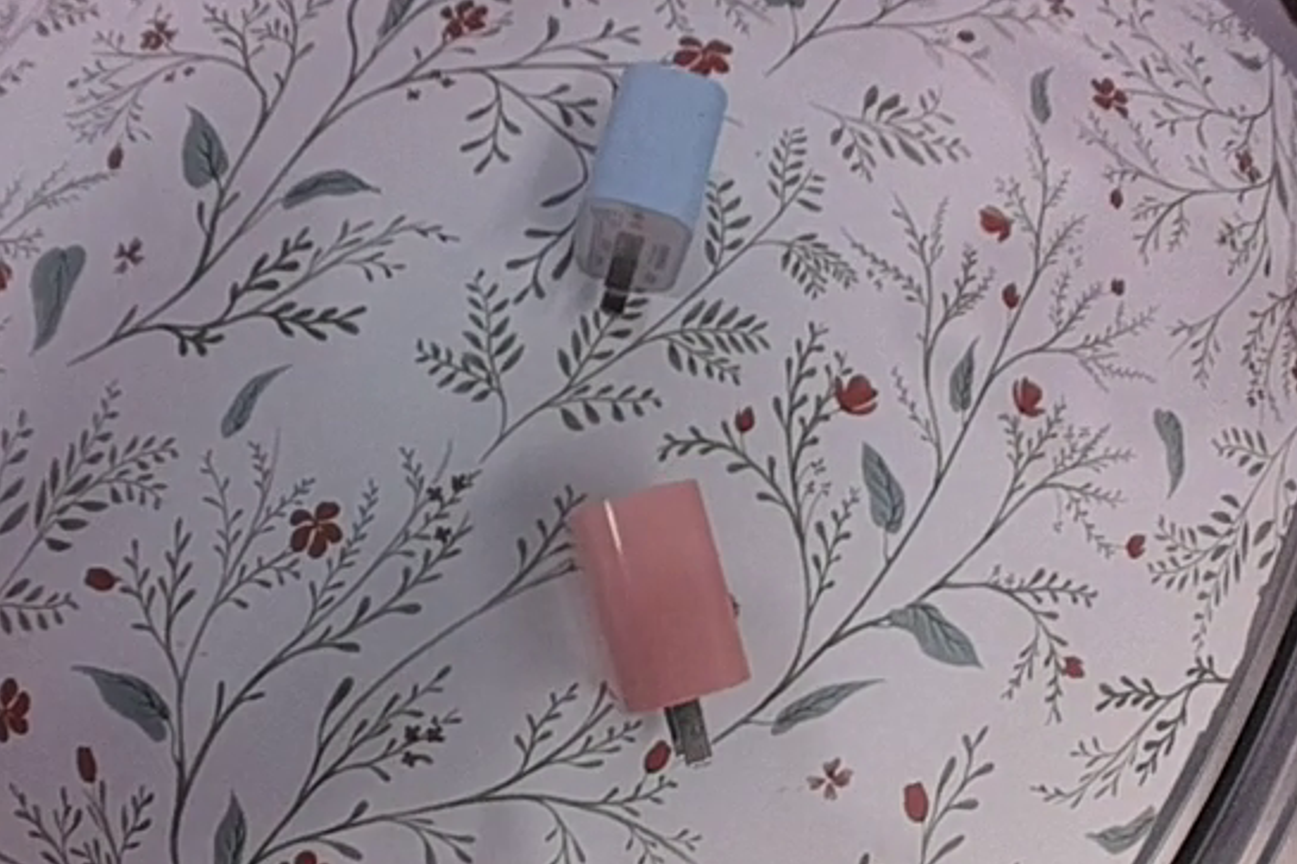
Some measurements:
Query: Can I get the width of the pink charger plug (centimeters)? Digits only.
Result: 2.5
